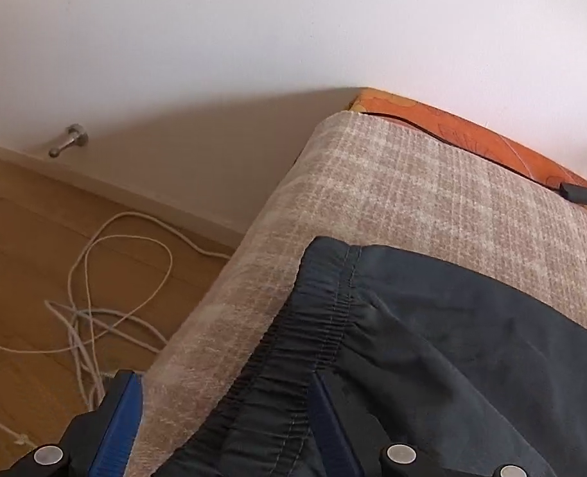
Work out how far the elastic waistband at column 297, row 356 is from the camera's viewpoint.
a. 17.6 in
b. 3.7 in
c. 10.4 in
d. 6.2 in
d.
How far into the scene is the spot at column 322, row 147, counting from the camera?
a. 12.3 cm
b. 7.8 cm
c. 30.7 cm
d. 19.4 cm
c.
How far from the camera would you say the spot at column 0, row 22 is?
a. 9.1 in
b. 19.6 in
b.
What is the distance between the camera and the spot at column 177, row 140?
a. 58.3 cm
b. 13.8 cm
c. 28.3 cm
a.
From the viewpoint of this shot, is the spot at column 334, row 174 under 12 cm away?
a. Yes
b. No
b.
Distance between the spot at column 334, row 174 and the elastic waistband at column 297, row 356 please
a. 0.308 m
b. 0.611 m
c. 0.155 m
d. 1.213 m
c.
